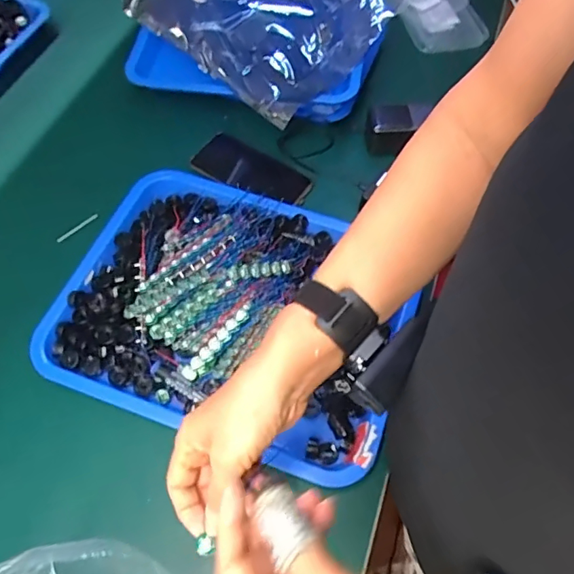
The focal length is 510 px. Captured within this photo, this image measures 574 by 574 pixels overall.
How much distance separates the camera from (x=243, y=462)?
13.32 inches

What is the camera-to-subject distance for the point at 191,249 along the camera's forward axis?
0.570 meters

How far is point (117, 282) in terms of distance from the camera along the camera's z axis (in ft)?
1.975

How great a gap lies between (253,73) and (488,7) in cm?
53.5

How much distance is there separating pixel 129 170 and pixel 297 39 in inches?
13.53

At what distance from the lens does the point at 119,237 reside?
631mm

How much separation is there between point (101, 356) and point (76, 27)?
57.8 centimetres

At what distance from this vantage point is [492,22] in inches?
35.93

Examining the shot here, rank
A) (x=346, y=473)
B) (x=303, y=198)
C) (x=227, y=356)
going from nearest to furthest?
1. (x=346, y=473)
2. (x=227, y=356)
3. (x=303, y=198)

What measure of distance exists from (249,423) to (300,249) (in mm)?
314

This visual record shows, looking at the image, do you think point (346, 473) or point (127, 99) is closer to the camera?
point (346, 473)

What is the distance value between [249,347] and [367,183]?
0.871 ft

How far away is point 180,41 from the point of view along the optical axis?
2.357 feet

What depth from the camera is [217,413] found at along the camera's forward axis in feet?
1.152

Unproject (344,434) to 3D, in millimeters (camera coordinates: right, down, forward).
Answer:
(60, 154, 534)

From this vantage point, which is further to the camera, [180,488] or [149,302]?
[149,302]

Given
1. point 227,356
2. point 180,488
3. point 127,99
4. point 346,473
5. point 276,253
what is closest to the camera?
point 180,488

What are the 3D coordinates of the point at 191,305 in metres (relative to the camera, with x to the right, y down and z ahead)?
(-0.101, 0.020, 0.546)

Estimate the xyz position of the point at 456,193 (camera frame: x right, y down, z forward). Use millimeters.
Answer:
(110, -61, 327)

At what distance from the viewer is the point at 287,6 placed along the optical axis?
2.513 feet

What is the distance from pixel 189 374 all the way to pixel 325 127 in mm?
411

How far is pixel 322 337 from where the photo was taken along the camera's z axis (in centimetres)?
35.0
